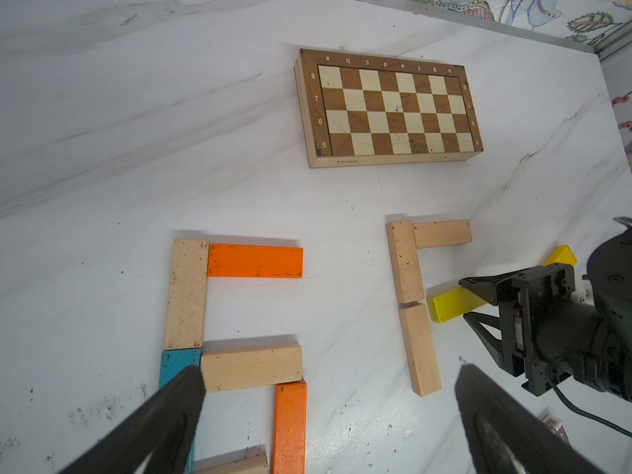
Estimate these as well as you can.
### Along the gripper's pointing direction, how far is the fingertip plane from the orange block seen at column 233, row 260? Use cm. Number only.
15.1

### Would you need to slide right to line up with the orange block seen at column 233, row 260? True or false?
False.

